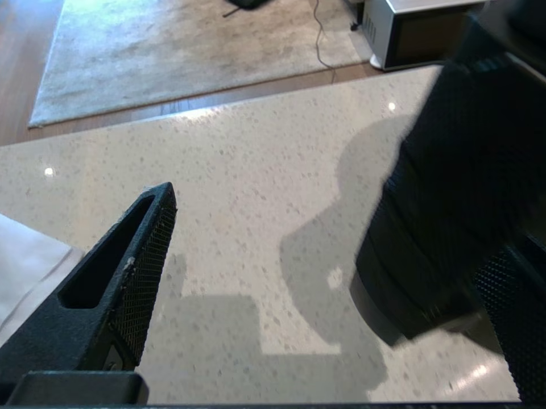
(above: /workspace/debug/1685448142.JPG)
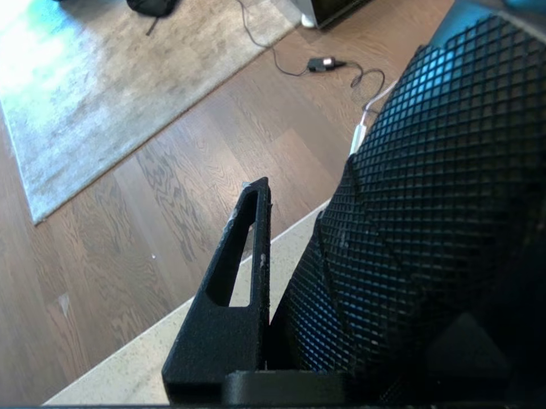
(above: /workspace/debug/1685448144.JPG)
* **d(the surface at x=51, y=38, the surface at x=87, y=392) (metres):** 2.463
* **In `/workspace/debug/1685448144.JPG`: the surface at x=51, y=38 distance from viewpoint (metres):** 2.234
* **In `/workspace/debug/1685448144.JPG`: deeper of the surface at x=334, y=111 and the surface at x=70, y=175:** surface at x=70, y=175
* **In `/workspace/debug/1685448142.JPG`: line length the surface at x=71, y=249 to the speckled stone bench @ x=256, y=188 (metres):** 0.139
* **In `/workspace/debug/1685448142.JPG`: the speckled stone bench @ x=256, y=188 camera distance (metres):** 0.276
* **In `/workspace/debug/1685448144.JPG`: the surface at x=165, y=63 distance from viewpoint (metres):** 1.830
